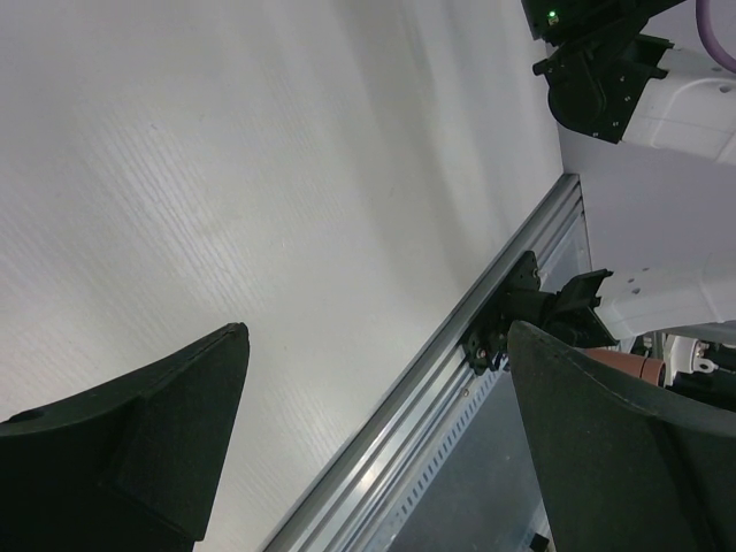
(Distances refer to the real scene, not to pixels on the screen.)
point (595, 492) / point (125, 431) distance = 0.090 m
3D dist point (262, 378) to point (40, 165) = 0.201 m
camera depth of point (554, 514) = 0.109 m
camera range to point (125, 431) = 0.080 m
